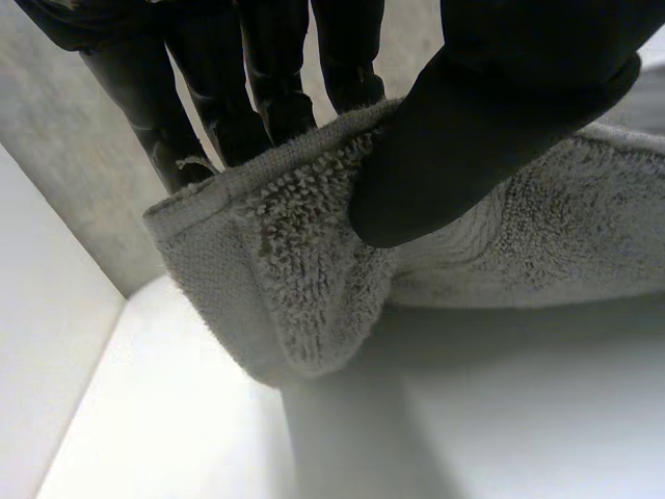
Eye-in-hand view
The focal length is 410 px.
Question: If I'm looking through this camera, how far away is the surface at 444,480? (Unit: inches) Round it. Reply in plain English.
Answer: In camera coordinates, the surface at 444,480 has a depth of 9 inches.

Question: What's the camera depth reading for the surface at 121,309? (Unit: inches) Round it. Reply in plain English.
Answer: Measured from the camera, the surface at 121,309 is 26 inches away.

Question: Distance from camera: which is greater, the surface at 49,250 or the surface at 282,462? Reply in plain English.
Answer: Of the two, the surface at 49,250 and the surface at 282,462, the farther is the surface at 49,250.

Question: distance from the surface at 558,434 to the surface at 282,462? (Unit: inches) Round it. Reply in plain English.
Answer: A straight line from the surface at 558,434 to the surface at 282,462 would be 7 inches long.

Question: Nearer to camera: the surface at 175,418, or the surface at 558,434? Reply in plain English.
Answer: The nearer to the camera, of the surface at 175,418 and the surface at 558,434, is the surface at 558,434.

Question: What's the distance from my viewpoint to the surface at 596,481? (Unit: inches) Round it. Reply in plain English.
Answer: The photo places the surface at 596,481 at a depth of 8 inches.

